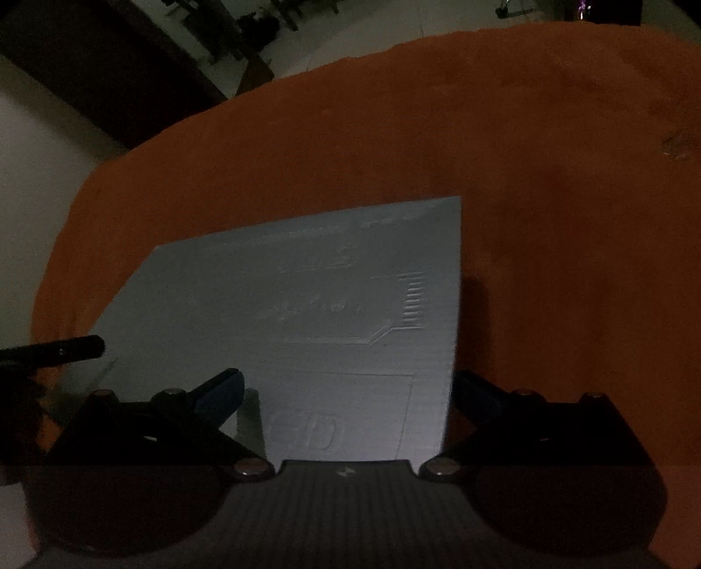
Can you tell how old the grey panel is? No, I can't tell its age from a photo.
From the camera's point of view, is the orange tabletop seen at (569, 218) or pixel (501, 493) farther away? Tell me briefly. The orange tabletop seen at (569, 218), it's more distant.
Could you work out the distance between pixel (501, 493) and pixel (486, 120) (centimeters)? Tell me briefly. That's roughly 46.4 centimeters.
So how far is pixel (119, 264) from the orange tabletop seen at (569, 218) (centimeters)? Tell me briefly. Around 89.5 centimeters.
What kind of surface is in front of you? An orange, cloth-like surface
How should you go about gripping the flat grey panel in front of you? Pinch it gently by an edge so that it doesn't bend or get dented.
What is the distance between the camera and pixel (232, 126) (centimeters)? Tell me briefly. 63.4 centimeters, roughly.
